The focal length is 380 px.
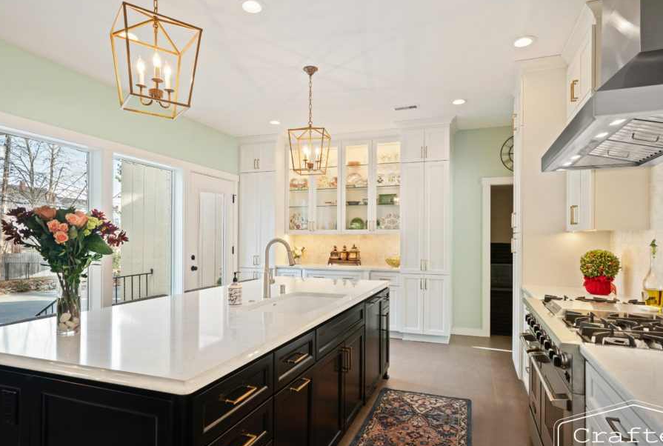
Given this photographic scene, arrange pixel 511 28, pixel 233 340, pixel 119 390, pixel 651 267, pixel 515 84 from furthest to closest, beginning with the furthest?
1. pixel 515 84
2. pixel 511 28
3. pixel 651 267
4. pixel 233 340
5. pixel 119 390

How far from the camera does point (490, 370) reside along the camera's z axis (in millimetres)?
3765

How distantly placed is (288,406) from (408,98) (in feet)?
11.4

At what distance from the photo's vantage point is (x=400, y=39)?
2940 millimetres

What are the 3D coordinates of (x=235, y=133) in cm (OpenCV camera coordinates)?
(-140, -130, 567)

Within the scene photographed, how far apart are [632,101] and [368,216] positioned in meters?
4.14

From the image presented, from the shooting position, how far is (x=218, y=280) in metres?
5.42

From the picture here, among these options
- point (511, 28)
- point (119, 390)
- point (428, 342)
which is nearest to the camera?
point (119, 390)

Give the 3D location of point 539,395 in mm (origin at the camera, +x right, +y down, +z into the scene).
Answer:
(1130, 940, 2040)

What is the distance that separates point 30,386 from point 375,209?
4489mm

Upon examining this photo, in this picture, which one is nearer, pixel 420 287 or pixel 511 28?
pixel 511 28

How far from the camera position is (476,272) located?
514 cm

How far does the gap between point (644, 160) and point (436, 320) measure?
3.09 metres

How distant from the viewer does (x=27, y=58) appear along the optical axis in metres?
3.15

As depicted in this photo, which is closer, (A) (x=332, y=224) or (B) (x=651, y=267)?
(B) (x=651, y=267)

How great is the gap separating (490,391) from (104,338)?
3.01 m

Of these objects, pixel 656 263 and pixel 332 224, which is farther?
pixel 332 224

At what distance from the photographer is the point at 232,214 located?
18.6 feet

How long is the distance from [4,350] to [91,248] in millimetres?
462

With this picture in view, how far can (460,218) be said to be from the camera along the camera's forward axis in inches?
207

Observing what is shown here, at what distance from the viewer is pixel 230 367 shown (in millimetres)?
1239

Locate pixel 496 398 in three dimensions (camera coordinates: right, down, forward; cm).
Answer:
(136, 144, 310)

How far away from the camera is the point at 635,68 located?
149cm
